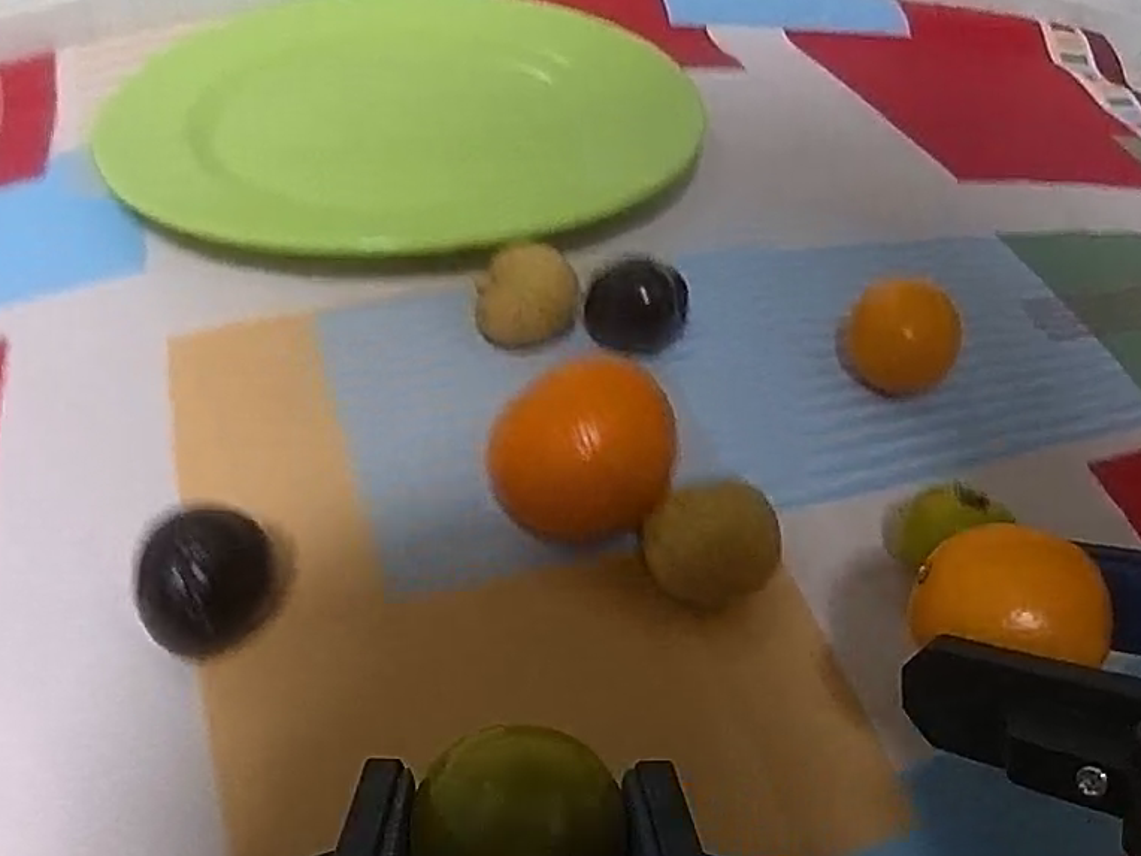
**Suppose the image is mirrored across its vertical midline. Is the green plate near <348, 123> then left or right of centre?**
right

**Is it accurate to tell a viewer of this photo that the small orange fruit near <581, 453> sits on the right side of the dark fruit near <208, 574>?**
yes

**Splitting the image down the middle and listing items per half, on which half's list, left or right, does the green plate near <348, 123> not appear?**
right

**Turn the photo upside down with a half-turn. Is the small orange fruit near <581, 453> then to the left or right of the dark fruit near <208, 574>?**
left

